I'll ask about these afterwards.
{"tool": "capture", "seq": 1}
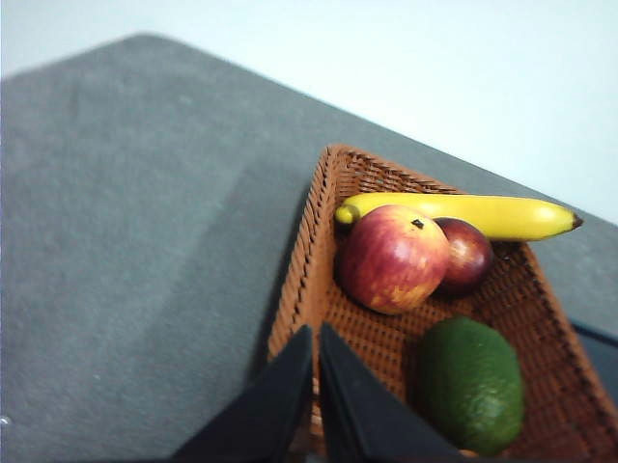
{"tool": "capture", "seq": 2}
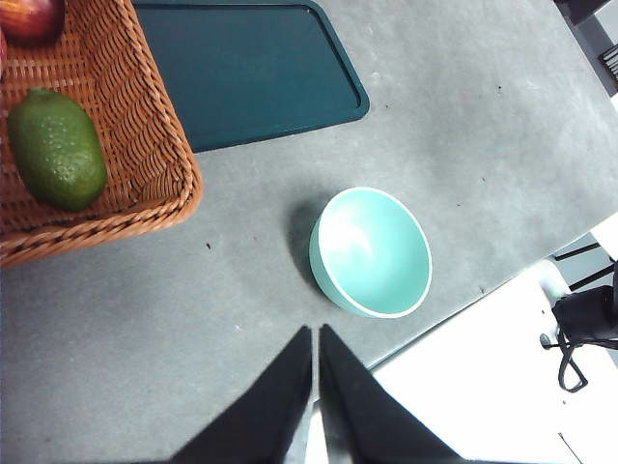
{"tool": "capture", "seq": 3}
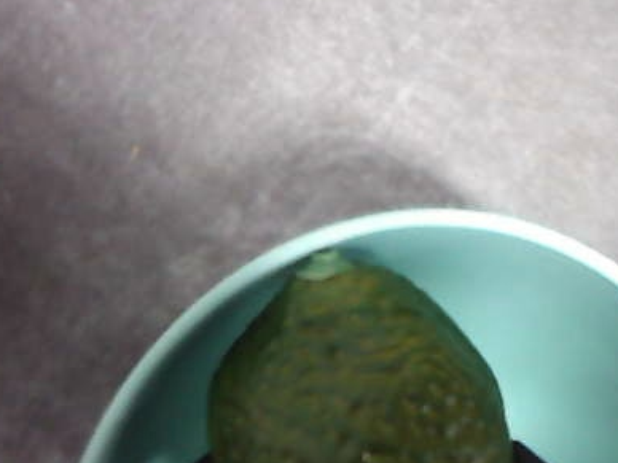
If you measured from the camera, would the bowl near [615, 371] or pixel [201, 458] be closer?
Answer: Of the bowl near [615, 371] and pixel [201, 458], the lower depth value goes to pixel [201, 458].
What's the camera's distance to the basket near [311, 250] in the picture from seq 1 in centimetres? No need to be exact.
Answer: The estimated depth of the basket near [311, 250] in the picture from seq 1 from the camera is 25 cm.
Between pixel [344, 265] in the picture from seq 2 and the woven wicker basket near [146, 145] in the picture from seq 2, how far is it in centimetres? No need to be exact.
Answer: A string stretched from the woven wicker basket near [146, 145] in the picture from seq 2 to pixel [344, 265] in the picture from seq 2 would measure 21 cm.
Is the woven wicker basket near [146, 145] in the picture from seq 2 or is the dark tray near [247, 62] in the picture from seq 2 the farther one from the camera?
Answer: Depth comparison of the woven wicker basket near [146, 145] in the picture from seq 2 and the dark tray near [247, 62] in the picture from seq 2: the farther is the dark tray.
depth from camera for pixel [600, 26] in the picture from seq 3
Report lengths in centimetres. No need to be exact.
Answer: In camera coordinates, pixel [600, 26] in the picture from seq 3 has a depth of 19 cm.
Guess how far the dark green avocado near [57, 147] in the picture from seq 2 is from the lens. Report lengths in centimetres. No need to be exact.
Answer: The dark green avocado near [57, 147] in the picture from seq 2 sits 28 cm from the camera.
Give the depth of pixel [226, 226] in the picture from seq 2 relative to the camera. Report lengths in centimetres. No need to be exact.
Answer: Looking through the camera, pixel [226, 226] in the picture from seq 2 is about 38 cm away.
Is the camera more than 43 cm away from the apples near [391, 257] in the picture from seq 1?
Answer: no
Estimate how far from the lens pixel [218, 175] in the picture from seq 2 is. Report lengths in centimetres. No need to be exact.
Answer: The distance from the camera to pixel [218, 175] in the picture from seq 2 is 40 cm.
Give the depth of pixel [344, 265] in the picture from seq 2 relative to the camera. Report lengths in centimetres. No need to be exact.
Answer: In camera coordinates, pixel [344, 265] in the picture from seq 2 has a depth of 43 cm.
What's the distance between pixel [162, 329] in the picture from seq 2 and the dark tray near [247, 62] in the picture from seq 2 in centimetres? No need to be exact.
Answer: Going straight from pixel [162, 329] in the picture from seq 2 to the dark tray near [247, 62] in the picture from seq 2 covers 29 cm.
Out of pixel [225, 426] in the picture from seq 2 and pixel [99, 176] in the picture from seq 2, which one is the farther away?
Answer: Of pixel [225, 426] in the picture from seq 2 and pixel [99, 176] in the picture from seq 2, the camera is farther from pixel [99, 176] in the picture from seq 2.
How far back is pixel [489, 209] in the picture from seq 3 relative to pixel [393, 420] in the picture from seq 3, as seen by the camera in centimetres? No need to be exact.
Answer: The additional distance from the camera to pixel [489, 209] in the picture from seq 3, beyond pixel [393, 420] in the picture from seq 3, is 8 cm.
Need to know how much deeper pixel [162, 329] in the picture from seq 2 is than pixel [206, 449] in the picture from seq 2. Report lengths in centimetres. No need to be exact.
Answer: The distance from the camera to pixel [162, 329] in the picture from seq 2 exceeds that to pixel [206, 449] in the picture from seq 2 by 26 cm.
